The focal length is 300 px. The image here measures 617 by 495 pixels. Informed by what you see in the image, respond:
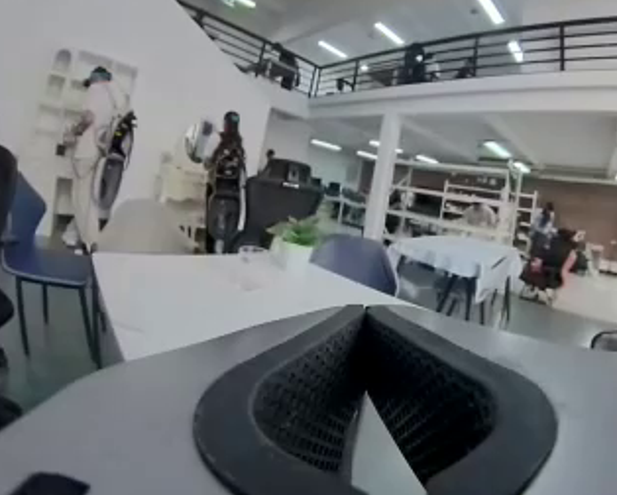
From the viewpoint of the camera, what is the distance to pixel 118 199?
3114mm

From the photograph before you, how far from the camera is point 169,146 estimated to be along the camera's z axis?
3309 millimetres

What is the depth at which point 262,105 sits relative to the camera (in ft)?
12.831

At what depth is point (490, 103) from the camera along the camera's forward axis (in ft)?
9.728

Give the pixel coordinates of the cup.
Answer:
(246,258)

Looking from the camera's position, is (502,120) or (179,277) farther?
(502,120)

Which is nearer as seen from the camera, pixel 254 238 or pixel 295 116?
pixel 254 238

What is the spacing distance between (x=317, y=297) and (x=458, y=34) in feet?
25.259

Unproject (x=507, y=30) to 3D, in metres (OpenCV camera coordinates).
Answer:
(2.787, -2.923, 2.812)

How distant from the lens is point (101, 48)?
8.054ft

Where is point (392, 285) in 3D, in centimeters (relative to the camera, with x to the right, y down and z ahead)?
(36.6, 18.0, 132.3)

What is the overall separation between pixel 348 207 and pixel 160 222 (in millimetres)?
7008

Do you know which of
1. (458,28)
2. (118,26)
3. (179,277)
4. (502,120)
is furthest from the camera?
(458,28)

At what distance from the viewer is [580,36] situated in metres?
2.121

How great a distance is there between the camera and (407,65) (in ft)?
13.703

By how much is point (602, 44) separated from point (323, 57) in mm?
7557

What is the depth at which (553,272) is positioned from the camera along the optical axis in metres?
3.168

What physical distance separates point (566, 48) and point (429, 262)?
341.5 cm
